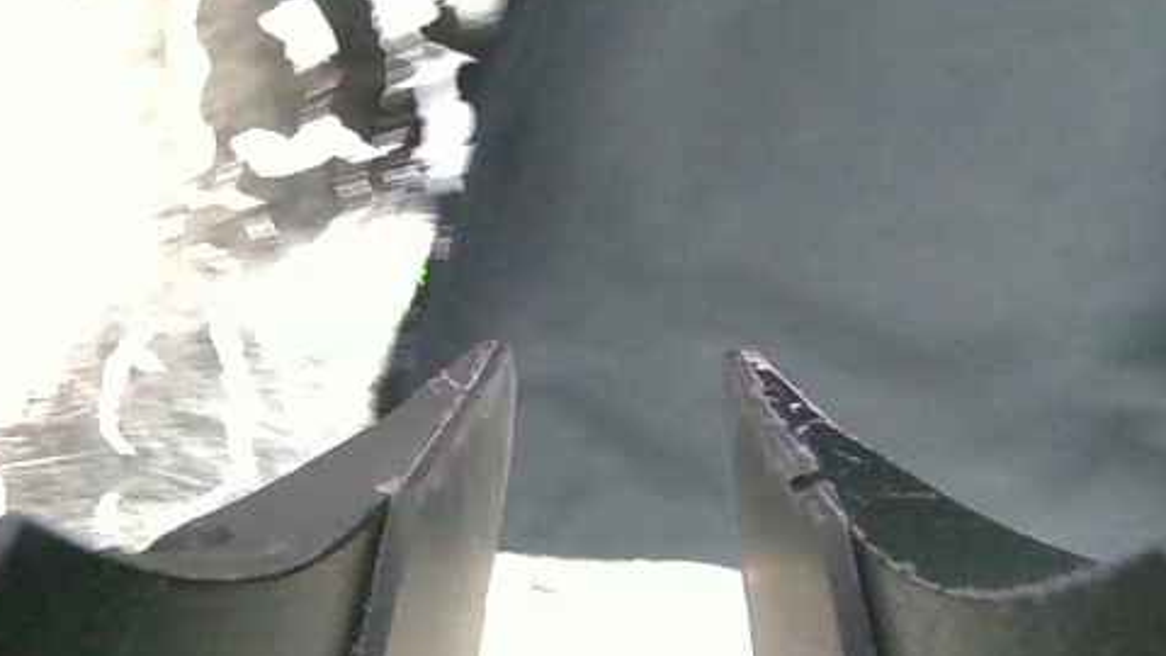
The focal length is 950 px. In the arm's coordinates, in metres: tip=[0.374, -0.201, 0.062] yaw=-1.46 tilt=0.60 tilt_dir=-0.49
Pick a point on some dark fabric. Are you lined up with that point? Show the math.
Dark fabric: pixel (946, 66)
Spot straight below the gripper: (539, 271)
Offset right in the picture ≈ 0.089 m
Offset up in the picture ≈ 0.036 m
Picture right, in the arm's axes = (cos(yaw), sin(yaw)) = (cos(-1.46), sin(-1.46)) = (0.111, -0.994)
Picture up, in the arm's axes = (-sin(yaw), cos(yaw)) = (0.994, 0.111)
Move = offset right · picture right + offset up · picture up = 0.089 · (0.111, -0.994) + 0.036 · (0.994, 0.111) = (0.046, -0.084) m
Goal = tip + move = (0.374, -0.201) + (0.046, -0.084) = (0.420, -0.285) m
Length of the move = √(0.046² + (-0.084)²) = 0.096 m
Lined up (within 0.02 m)? 0.096 ≥ 0.02, so no
